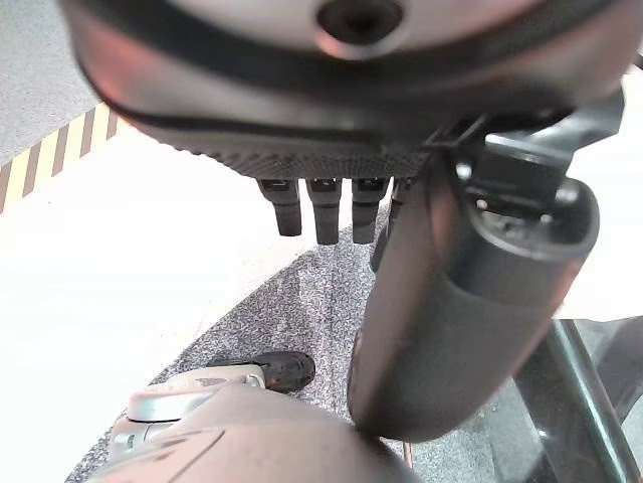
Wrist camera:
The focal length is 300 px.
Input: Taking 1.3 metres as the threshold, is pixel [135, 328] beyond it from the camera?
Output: No.
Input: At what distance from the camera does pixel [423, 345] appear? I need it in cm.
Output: ~8.0 centimetres.
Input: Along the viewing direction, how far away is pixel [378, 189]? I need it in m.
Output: ~0.131 metres.
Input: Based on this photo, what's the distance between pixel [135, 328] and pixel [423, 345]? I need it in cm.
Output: ~62.6 centimetres.
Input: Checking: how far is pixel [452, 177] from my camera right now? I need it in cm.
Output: ~6.5 centimetres.
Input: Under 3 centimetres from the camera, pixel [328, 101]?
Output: No.
